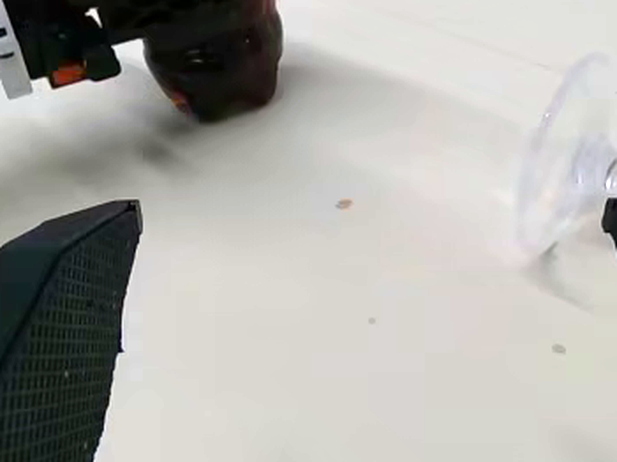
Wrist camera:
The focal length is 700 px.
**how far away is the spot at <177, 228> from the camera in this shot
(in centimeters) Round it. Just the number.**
27

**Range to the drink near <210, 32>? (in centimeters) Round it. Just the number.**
29

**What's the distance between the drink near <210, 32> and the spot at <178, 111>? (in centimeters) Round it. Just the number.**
5

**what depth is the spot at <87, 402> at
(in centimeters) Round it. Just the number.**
8

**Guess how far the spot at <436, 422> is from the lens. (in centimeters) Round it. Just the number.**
20

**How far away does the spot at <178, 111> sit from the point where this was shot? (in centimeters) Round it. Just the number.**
32

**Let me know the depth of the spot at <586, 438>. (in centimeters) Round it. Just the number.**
19

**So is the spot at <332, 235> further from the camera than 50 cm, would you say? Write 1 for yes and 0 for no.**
0

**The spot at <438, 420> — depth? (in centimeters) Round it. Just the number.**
20

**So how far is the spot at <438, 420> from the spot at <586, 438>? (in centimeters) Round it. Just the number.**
4

